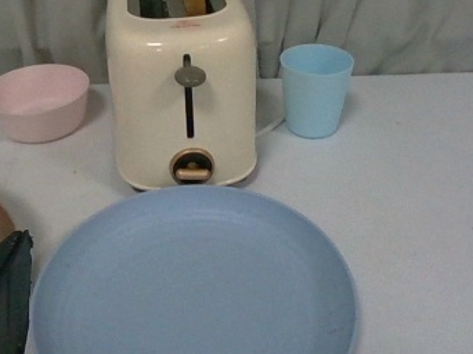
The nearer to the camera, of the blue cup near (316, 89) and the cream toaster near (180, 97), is the cream toaster.
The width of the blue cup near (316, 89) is 6.9 centimeters.
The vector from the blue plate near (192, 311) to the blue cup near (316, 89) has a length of 26.8 centimeters.
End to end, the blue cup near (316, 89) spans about 10.9 centimeters.
